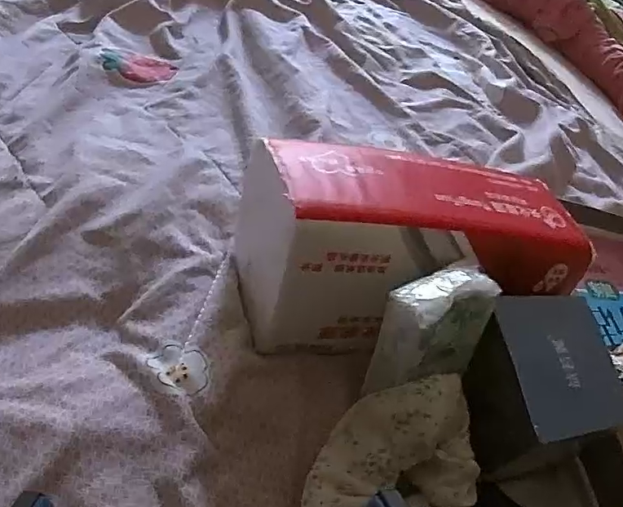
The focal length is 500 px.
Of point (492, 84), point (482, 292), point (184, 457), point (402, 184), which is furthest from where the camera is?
point (492, 84)

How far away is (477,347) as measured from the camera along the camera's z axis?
23.0 cm

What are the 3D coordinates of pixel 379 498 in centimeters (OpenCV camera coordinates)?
(1.8, 5.5, 10.6)

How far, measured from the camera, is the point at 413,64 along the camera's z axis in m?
0.566

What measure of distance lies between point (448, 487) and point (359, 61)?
44.9 cm

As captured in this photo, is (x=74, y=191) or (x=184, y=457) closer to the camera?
(x=184, y=457)

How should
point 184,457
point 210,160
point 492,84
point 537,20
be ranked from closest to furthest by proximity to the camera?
point 184,457 → point 210,160 → point 492,84 → point 537,20

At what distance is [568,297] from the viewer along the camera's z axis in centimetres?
24.7

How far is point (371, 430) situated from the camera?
20.3 cm

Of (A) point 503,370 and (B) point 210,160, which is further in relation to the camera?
(B) point 210,160

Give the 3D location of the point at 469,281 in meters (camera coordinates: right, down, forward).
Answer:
(0.066, 0.009, 0.202)

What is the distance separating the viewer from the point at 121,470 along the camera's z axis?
6.63 inches

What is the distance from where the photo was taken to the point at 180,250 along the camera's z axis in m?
0.262

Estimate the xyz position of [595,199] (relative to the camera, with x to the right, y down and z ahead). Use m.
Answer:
(0.313, -0.074, 0.486)

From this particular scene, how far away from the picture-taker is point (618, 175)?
0.573 metres

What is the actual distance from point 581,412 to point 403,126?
306mm

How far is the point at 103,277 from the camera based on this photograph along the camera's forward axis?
23.8cm

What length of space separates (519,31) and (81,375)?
3.711 feet

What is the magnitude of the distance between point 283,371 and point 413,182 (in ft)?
0.353

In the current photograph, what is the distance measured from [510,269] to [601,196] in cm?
36.6

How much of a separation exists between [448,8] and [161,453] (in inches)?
31.92

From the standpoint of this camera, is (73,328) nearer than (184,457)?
No

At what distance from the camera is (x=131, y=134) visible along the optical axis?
1.081 ft
